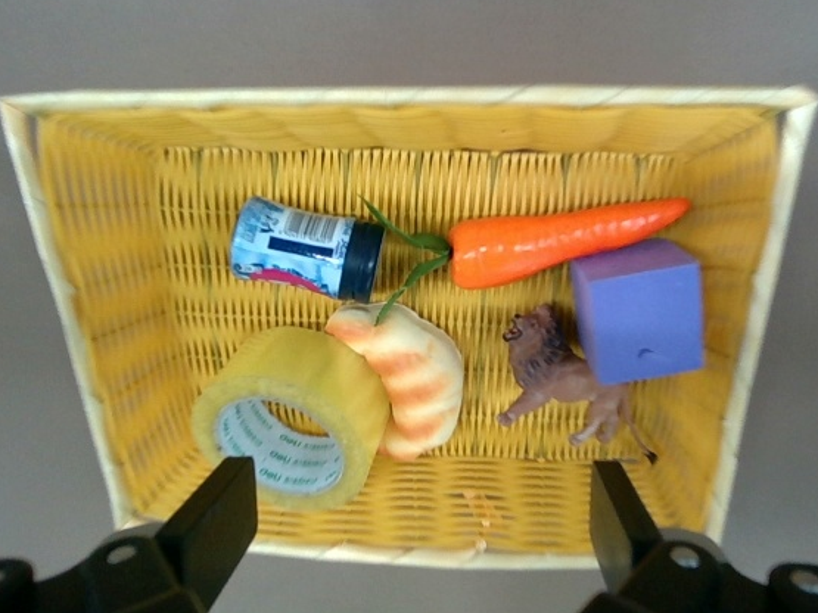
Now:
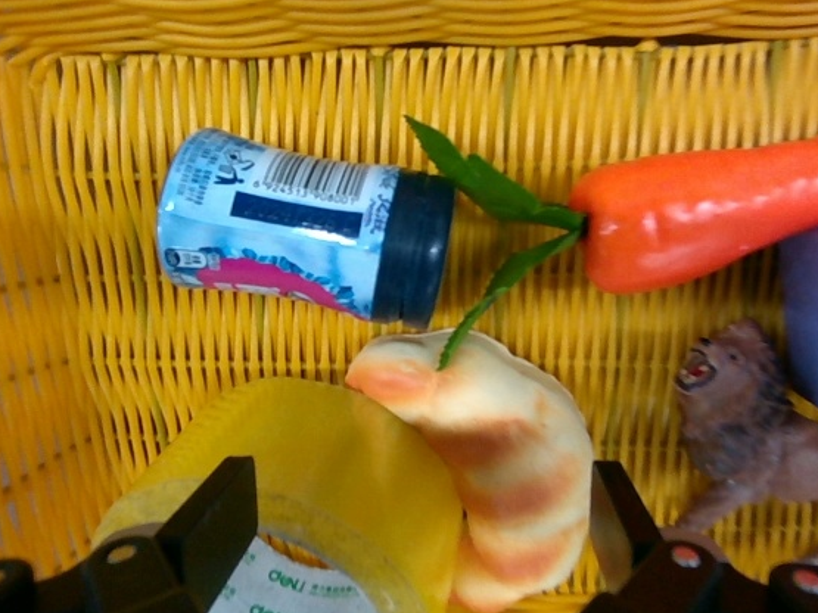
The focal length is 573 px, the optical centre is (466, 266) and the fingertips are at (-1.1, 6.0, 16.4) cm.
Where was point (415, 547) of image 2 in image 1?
[358, 415]
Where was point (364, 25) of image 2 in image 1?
[336, 141]
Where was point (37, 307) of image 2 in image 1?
[150, 281]
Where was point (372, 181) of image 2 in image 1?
[338, 231]
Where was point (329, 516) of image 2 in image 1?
[315, 395]
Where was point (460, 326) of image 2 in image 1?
[389, 301]
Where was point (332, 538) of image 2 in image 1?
[316, 406]
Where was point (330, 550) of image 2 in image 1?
[315, 412]
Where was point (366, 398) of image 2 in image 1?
[335, 339]
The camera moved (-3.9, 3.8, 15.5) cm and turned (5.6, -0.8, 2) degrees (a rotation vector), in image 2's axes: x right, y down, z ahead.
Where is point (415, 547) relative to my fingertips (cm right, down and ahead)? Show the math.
In image 1: (358, 415)
Lens distortion: small
Without the rotation = (358, 415) rotated by (-5.6, 0.8, -2) degrees = (369, 480)
Shift in y = 480 − 547 = -67 px
Pixels from centre = 480 − 266 = 214 px
Depth = (focal length × move down − pixels from centre × move ahead) / shift = (573 × 3.8 − 214 × 15.5) / (-67) = (2177.4 − 3317) / (-67) = -1139.6 / (-67) = 17.0 cm
Right of the camera = (x − centre x) × depth / focal length = (415 − 466) × 17.0 / 573 = -1.5 cm
Down from the camera = (y − centre y) × depth / focal length = (547 − 266) × 17.0 / 573 = 8.3 cm
From the fingertips = (right, down, depth) − fingertips = (-1.5, 8.3, 17.0) − (-1.1, 6.0, 16.4) = (-0.4, 2.3, 0.6) cm
Is that point where the fingertips would close? no
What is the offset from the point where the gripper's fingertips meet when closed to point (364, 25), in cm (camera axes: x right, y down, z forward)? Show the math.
In image 1: (336, 141)
Lens distortion: small
Without the rotation = (336, 141) rotated by (-5.6, 0.8, -2) degrees = (343, 203)
Shift in y = 203 − 25 = 178 px
Pixels from centre = 203 − 266 = -63 px
Depth = (focal length × move down − pixels from centre × move ahead) / shift = (573 × 3.8 − (-63) × 15.5) / 178 = (2177.4 − (-976.5)) / 178 = 3153.9 / 178 = 17.7 cm
Right of the camera = (x − centre x) × depth / focal length = (364 − 466) × 17.7 / 573 = -3.2 cm
Down from the camera = (y − centre y) × depth / focal length = (25 − 266) × 17.7 / 573 = -7.4 cm
From the fingertips = (right, down, depth) − fingertips = (-3.2, -7.4, 17.7) − (-1.1, 6.0, 16.4) = (-2.1, -13.4, 1.3) cm
Is that point where the fingertips would close? no
